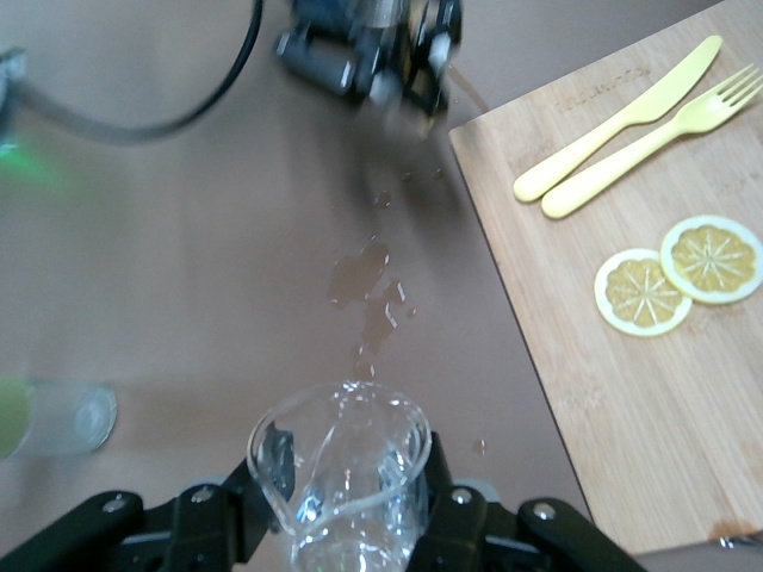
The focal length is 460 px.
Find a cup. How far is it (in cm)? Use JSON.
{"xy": [337, 455], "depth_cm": 15.8}
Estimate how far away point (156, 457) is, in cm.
43.9
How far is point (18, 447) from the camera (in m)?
0.40
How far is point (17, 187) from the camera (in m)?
0.64
